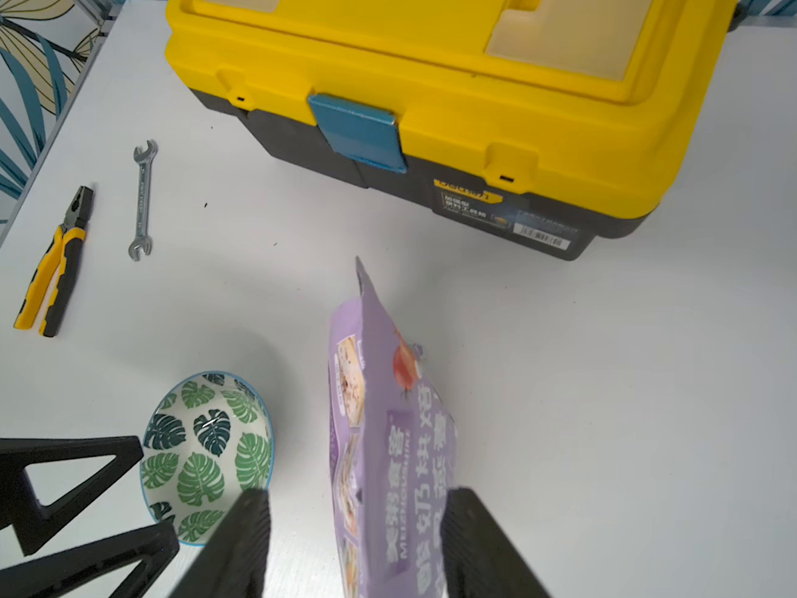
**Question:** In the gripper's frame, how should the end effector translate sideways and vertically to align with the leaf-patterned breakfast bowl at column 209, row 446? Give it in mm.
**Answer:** left 138; down 213

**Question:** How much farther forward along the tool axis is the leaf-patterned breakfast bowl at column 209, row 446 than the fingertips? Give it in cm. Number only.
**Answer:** 20.9

